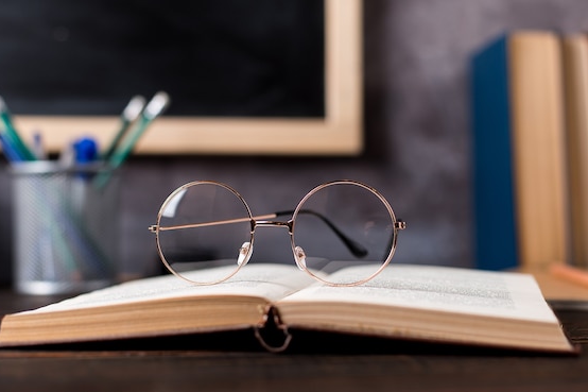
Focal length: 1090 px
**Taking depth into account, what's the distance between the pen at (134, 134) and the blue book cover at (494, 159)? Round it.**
About 29 cm

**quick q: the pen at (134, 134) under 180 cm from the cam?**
Yes

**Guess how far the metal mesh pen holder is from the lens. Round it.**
About 79 cm

